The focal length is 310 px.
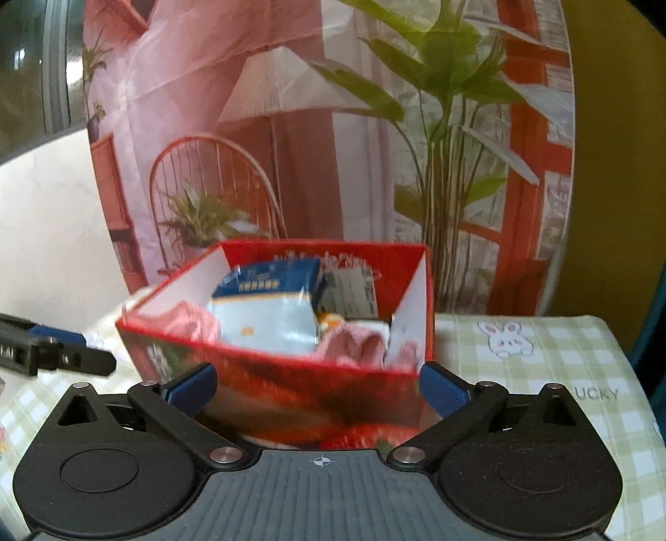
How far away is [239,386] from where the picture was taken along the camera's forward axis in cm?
24.8

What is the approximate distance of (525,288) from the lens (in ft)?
1.510

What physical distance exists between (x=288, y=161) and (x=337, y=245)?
0.697ft

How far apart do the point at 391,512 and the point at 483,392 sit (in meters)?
0.055

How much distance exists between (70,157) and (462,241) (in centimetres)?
127.3

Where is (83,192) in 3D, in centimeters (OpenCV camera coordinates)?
(-87.6, -36.8, 88.0)

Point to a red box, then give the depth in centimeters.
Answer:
(290, 386), 22.6 centimeters

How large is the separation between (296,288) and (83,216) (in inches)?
41.66

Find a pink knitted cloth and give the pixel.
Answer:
[358,346]

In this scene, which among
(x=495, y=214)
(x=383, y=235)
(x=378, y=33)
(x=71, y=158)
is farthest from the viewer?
(x=71, y=158)

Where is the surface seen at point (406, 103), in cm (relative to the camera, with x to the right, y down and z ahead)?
(13.5, -28.6, 40.1)

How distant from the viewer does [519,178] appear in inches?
15.11

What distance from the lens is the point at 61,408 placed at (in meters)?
0.060

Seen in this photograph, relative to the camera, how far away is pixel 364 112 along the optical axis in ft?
1.411

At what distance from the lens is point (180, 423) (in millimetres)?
66

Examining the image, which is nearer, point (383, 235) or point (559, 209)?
point (559, 209)

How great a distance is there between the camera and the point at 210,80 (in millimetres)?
481

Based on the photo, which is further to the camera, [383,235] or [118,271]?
[118,271]

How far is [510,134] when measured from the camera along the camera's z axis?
14.05 inches
